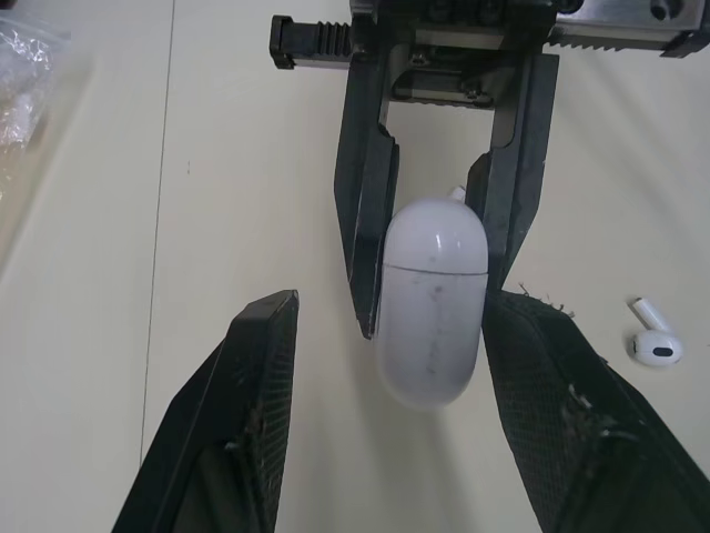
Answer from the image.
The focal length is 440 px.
**I want the depth gap: how far behind pixel x=249, y=395 is pixel x=440, y=36? Use centimeters. Digits only.**
4.4

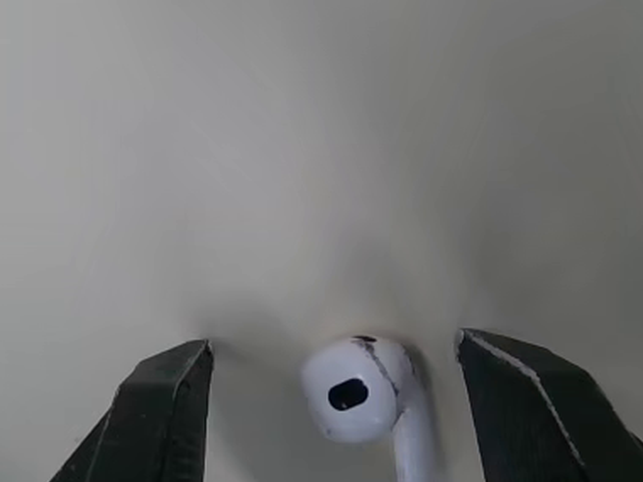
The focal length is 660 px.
**I want the depth gap: how far behind pixel x=403, y=17 is pixel x=242, y=481? Use centimeters. Digits only.**
2.3

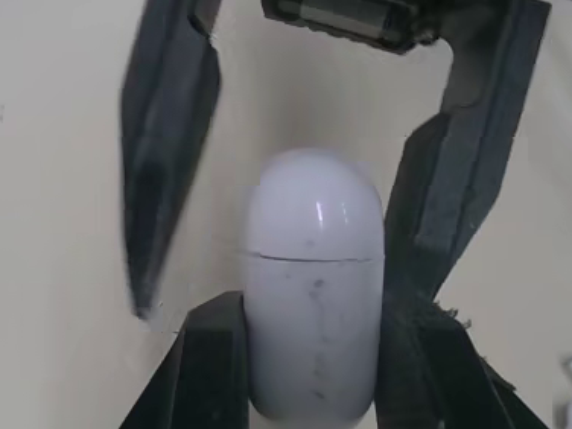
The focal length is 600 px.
**I want the depth gap: how far behind pixel x=332, y=247 is pixel x=155, y=34? Use centimeters. Digits only.**
3.2

